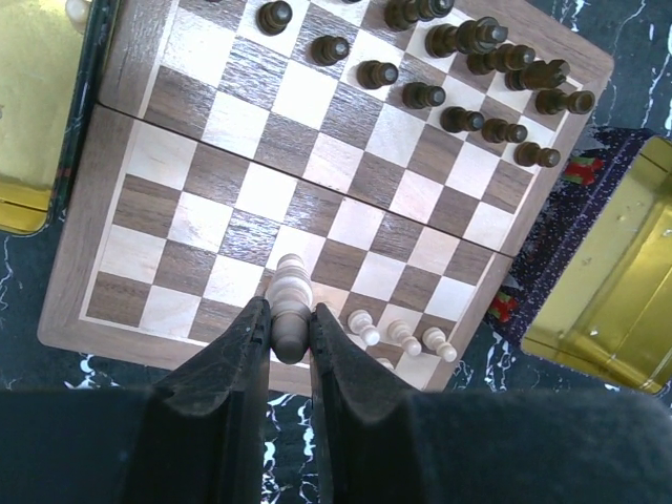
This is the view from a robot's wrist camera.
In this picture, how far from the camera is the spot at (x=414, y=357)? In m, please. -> 0.34 metres
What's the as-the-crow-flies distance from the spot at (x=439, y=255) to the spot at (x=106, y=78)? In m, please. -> 0.23 metres
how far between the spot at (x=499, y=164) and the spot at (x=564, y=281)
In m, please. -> 0.14 metres
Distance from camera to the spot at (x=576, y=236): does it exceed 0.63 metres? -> no
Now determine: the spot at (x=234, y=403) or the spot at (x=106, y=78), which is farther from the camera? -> the spot at (x=106, y=78)
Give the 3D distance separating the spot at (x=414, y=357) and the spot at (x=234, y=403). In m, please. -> 0.29 metres
